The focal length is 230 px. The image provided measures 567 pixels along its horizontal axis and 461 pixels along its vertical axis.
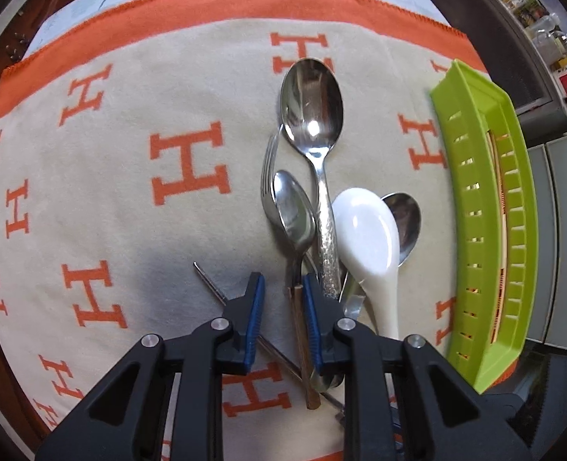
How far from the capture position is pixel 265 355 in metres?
0.13

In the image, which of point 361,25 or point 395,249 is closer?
point 395,249

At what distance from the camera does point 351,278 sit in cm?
12.3

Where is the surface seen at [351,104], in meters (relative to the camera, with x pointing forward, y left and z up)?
(0.138, -0.047, 0.085)

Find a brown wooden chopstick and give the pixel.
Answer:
[302, 339]

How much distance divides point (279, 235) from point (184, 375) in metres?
0.09

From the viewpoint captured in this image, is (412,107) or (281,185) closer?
(281,185)

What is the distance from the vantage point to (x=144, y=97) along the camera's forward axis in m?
0.11

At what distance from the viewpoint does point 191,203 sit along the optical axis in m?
0.12

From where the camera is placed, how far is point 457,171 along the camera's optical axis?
146 millimetres

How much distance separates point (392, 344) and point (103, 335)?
0.16 metres

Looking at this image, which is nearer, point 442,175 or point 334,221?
point 334,221

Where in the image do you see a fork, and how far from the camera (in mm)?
(268, 168), 125 mm

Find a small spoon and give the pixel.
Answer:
[293, 214]

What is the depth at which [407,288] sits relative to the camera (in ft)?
0.47

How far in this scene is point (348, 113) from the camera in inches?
5.39

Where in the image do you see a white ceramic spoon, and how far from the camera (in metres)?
(368, 236), 0.121 metres

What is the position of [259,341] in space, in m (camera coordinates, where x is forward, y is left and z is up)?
(0.125, 0.014, -0.065)

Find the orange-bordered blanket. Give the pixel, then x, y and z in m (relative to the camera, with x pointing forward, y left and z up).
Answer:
[101,206], at (0.110, 0.111, 0.013)

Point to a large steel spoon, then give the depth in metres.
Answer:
(312, 104), 0.123 metres

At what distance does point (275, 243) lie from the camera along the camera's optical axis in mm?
128

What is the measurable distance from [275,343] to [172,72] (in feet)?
0.61

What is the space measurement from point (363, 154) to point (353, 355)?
11.9 centimetres
